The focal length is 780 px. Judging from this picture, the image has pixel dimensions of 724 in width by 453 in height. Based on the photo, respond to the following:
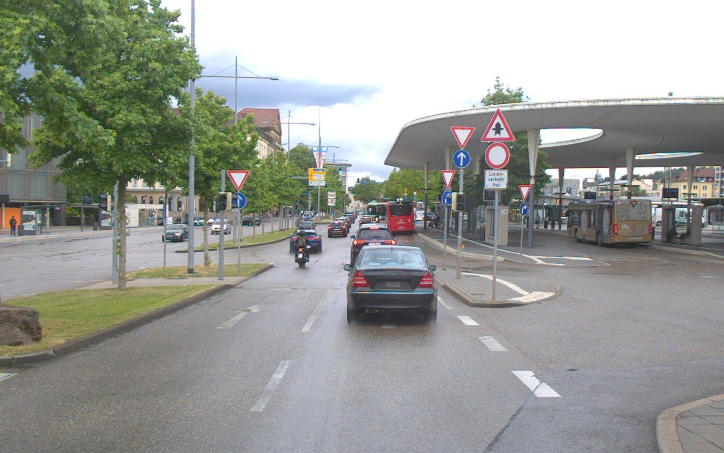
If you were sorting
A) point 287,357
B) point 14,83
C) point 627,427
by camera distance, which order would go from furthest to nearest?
point 14,83
point 287,357
point 627,427

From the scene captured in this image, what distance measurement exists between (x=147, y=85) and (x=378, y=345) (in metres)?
10.6

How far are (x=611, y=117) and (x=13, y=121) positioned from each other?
3606 centimetres

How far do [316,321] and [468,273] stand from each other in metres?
15.2

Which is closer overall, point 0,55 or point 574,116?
point 0,55

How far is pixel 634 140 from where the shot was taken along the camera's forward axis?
5556 cm

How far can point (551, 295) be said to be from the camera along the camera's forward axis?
20.4 metres

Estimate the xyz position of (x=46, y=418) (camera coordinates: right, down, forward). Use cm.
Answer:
(-274, 159, 683)

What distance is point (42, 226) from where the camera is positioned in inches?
3117

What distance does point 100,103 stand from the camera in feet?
63.2

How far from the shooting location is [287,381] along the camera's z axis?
8.67 meters

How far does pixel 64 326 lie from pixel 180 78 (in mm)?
8943

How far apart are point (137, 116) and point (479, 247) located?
31703mm

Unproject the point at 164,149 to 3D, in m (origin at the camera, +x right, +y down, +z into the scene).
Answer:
(-5.07, -1.89, 20.19)

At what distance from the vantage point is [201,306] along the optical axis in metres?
17.8

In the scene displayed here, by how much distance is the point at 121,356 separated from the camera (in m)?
10.5

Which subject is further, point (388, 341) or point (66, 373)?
point (388, 341)

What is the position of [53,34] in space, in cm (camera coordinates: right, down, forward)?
(-455, -269, 1169)

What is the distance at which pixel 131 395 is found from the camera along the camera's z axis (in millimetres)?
7849

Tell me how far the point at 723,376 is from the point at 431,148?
2285 inches

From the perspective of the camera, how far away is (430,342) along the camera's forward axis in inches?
460

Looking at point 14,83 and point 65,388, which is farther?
point 14,83

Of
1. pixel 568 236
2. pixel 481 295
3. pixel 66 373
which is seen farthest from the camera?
pixel 568 236
